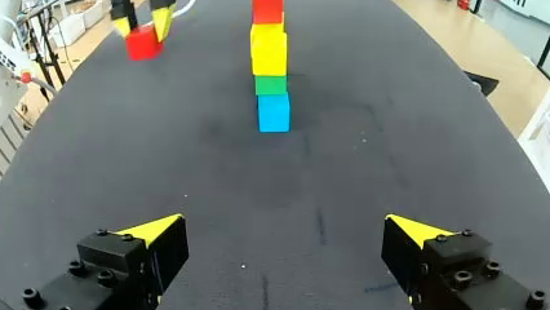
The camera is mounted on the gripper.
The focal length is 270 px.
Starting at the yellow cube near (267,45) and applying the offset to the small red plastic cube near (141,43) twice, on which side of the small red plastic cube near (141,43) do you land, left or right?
Left.
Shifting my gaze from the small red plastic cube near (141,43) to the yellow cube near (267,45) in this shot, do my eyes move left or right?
Right.
